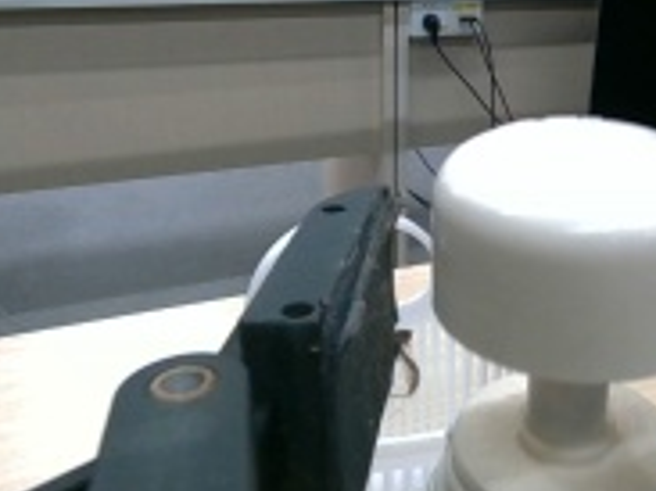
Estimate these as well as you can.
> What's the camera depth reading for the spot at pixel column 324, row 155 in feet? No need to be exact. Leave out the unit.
6
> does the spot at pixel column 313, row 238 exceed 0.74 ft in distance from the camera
No
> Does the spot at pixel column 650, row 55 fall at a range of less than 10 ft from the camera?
Yes
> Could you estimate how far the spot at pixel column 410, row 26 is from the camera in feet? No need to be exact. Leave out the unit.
5
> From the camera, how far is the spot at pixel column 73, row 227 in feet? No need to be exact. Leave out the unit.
7
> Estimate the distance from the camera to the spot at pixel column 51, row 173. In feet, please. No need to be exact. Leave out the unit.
5
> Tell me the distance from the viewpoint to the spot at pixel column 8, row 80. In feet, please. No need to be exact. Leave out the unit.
5
